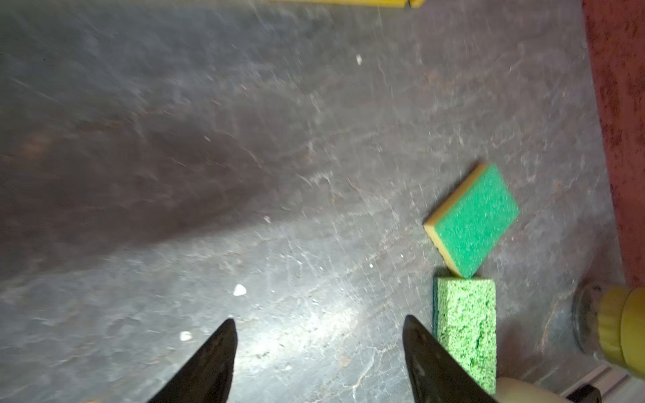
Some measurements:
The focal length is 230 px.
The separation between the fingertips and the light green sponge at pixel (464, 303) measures 22 cm.
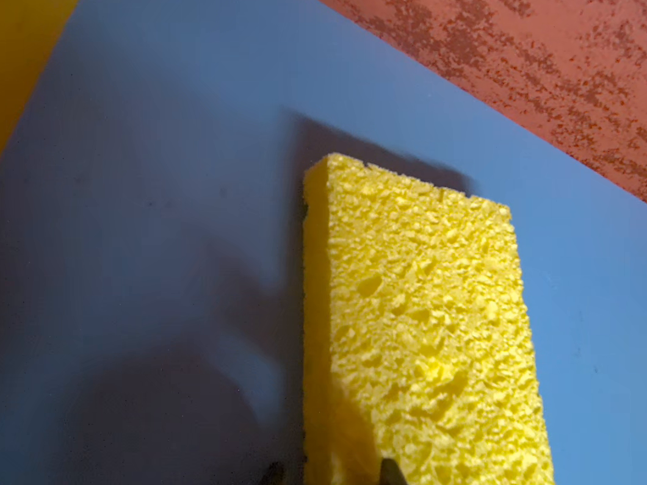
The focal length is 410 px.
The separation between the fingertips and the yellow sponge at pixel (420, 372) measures 3 cm.
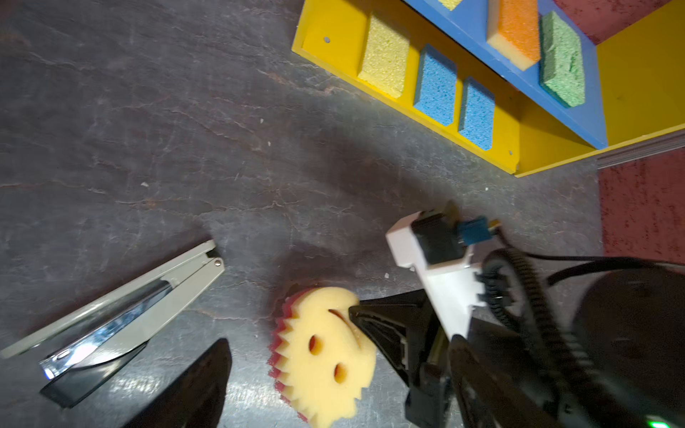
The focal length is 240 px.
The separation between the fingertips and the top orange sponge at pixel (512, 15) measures 38 cm.
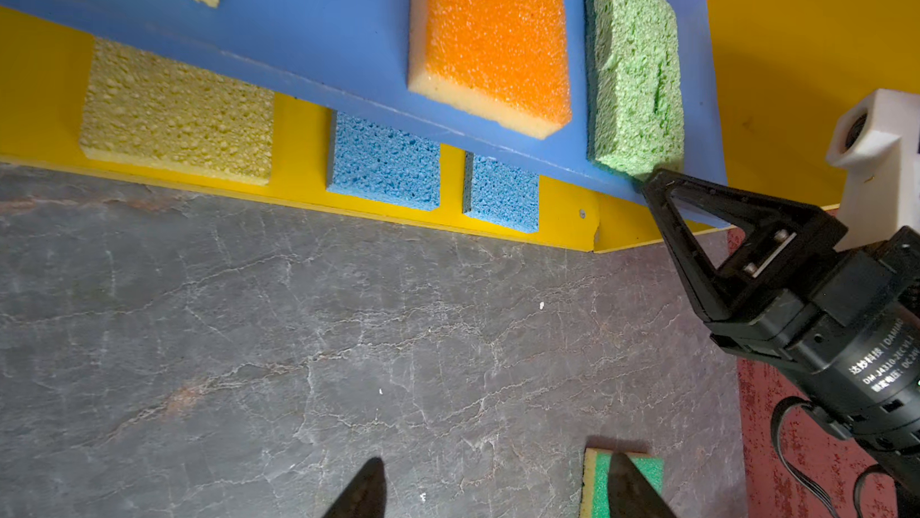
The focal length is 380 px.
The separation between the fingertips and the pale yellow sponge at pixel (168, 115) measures 23 cm.
